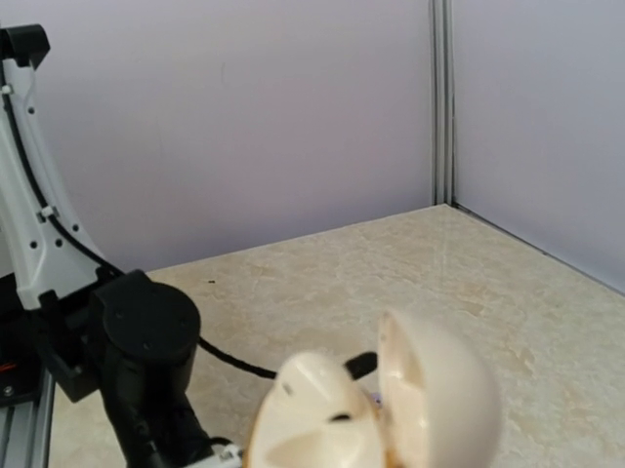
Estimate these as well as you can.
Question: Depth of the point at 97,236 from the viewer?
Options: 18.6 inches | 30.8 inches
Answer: 30.8 inches

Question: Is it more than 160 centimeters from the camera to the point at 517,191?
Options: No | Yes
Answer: No

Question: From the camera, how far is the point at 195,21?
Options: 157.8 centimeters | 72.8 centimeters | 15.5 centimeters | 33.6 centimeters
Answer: 72.8 centimeters

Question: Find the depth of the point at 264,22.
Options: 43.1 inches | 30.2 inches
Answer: 30.2 inches

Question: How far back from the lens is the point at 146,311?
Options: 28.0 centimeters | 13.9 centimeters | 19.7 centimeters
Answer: 28.0 centimeters

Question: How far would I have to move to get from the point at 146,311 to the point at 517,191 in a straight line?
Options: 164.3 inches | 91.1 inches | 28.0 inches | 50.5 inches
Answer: 28.0 inches

